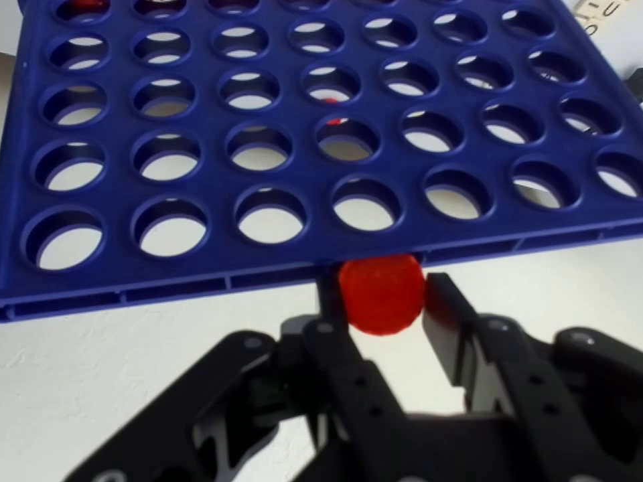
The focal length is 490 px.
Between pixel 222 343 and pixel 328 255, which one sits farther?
pixel 328 255

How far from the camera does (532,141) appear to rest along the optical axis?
202 mm

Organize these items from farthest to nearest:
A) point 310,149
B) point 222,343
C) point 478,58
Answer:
1. point 478,58
2. point 310,149
3. point 222,343

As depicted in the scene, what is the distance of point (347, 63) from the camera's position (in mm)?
217

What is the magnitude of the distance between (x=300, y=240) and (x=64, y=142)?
0.095 meters

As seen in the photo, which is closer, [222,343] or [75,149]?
[222,343]

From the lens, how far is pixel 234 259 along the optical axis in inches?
6.21

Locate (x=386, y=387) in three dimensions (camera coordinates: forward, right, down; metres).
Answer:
(0.096, 0.012, 0.028)

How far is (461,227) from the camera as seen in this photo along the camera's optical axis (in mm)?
175

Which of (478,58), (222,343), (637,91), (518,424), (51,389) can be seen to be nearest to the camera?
(518,424)

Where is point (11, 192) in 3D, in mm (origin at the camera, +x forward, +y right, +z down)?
(160, -104, -16)

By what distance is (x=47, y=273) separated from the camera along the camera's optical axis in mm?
147

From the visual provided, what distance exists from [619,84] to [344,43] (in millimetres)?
122

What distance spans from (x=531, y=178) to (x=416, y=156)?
0.047 metres

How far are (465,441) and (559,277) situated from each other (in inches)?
27.52

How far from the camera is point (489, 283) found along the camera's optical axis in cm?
65.2

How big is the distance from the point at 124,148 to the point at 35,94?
4.7 centimetres

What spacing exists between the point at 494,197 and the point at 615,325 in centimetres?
65.2

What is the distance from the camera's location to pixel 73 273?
148 millimetres

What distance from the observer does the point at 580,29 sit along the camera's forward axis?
0.796 feet

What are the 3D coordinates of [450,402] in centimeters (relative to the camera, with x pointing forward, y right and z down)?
(44.9, 11.6, 14.5)

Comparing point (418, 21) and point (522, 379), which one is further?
point (418, 21)

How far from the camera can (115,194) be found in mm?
167
